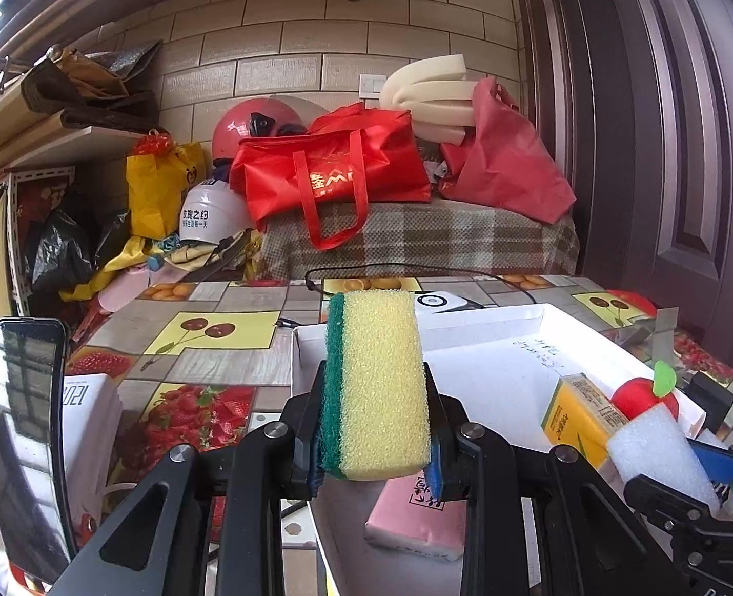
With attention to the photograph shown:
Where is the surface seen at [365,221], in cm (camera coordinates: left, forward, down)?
(0.3, 56.3, -13.8)

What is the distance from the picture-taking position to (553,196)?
56.5 centimetres

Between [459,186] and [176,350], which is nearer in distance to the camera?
[176,350]

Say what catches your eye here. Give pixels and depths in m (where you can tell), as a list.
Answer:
- phone [26, 438]
- pink tissue pack [419, 518]: 0.120 m
- white box [90, 423]
- white tray [485, 328]: 0.326 m

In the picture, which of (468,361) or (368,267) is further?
(368,267)

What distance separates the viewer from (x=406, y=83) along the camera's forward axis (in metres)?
0.591

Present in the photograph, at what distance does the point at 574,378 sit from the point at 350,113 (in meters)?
0.646

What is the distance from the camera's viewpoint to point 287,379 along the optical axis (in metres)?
0.276

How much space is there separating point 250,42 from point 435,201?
77.9 centimetres

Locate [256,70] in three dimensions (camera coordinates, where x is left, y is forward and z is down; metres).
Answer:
(0.340, 0.738, -0.694)

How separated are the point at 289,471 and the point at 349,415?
22 mm

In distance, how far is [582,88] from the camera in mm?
542

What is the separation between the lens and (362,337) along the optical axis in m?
0.093

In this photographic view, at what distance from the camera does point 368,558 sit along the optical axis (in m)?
0.121

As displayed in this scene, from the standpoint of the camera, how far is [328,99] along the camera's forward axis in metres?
0.802

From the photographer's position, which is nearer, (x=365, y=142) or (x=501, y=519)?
(x=501, y=519)

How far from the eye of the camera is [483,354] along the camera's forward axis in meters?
0.307

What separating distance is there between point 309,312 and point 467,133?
590mm
